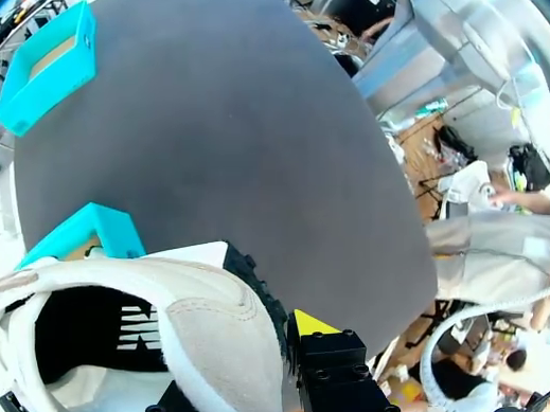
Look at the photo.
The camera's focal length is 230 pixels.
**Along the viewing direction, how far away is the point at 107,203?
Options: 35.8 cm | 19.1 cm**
35.8 cm

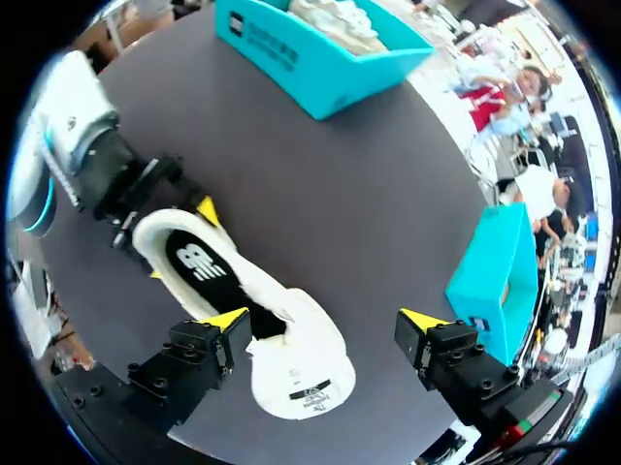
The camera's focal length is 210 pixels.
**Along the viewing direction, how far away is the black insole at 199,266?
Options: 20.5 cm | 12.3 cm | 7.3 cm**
20.5 cm

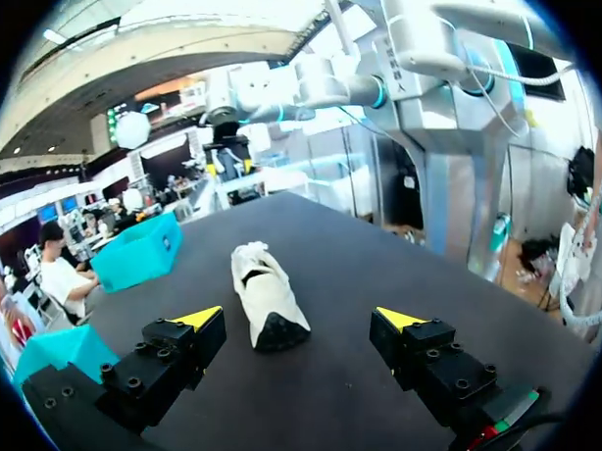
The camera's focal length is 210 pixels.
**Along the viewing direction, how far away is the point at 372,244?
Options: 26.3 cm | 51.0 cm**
51.0 cm

